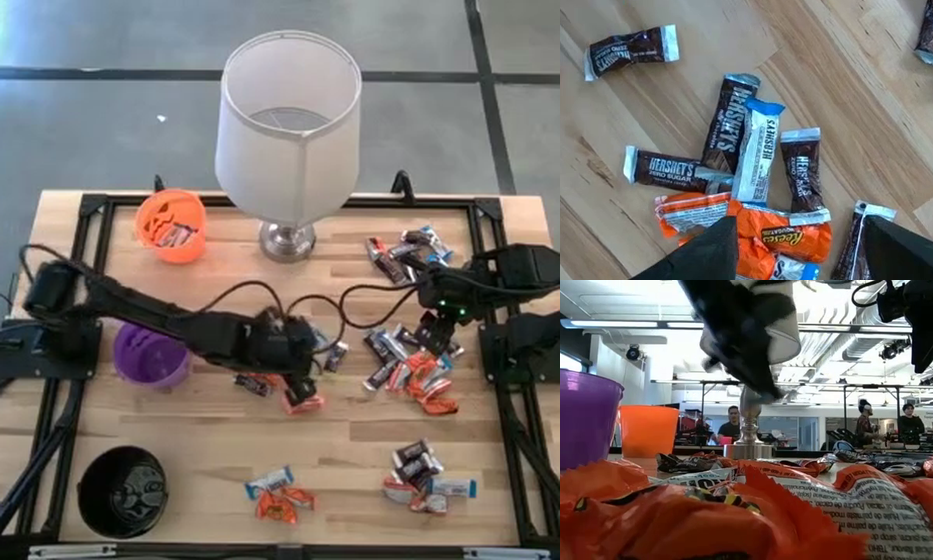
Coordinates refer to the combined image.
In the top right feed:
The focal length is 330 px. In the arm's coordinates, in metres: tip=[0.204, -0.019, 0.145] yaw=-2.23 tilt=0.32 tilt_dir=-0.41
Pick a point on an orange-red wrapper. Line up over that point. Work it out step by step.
Orange-red wrapper: pixel (783, 237)
Spot straight below the gripper: (803, 188)
Gap right in the image ≈ -0.015 m
Gap up in the image ≈ -0.037 m
Image right, in the arm's axes = (cos(yaw), sin(yaw)) = (cos(-2.23), sin(-2.23)) = (-0.612, -0.790)
Image up, in the arm's axes = (-sin(yaw), cos(yaw)) = (0.790, -0.612)
Move = gap right × image right + gap up × image up = -0.015 × (-0.612, -0.790) + (-0.037) × (0.790, -0.612) = (-0.020, 0.034) m
Goal = tip + move = (0.204, -0.019) + (-0.020, 0.034) = (0.184, 0.015) m
Distance to move = √((-0.020)² + 0.034²) = 0.039 m
Lined up before the move (within 0.02 m)? 0.039 ≥ 0.02, so no
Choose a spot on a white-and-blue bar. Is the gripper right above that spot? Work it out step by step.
White-and-blue bar: pixel (756, 154)
Spot straight below the gripper: (803, 188)
Gap right in the image ≈ -0.036 m
Gap up in the image ≈ 0.027 m
Image right, in the arm's axes = (cos(yaw), sin(yaw)) = (cos(-2.23), sin(-2.23)) = (-0.612, -0.790)
Image up, in the arm's axes = (-sin(yaw), cos(yaw)) = (0.790, -0.612)
Move = gap right × image right + gap up × image up = -0.036 × (-0.612, -0.790) + 0.027 × (0.790, -0.612) = (0.043, 0.012) m
Goal = tip + move = (0.204, -0.019) + (0.043, 0.012) = (0.247, -0.007) m
Distance to move = √(0.043² + 0.012²) = 0.045 m
Lined up (within 0.02 m)? 0.045 ≥ 0.02, so no
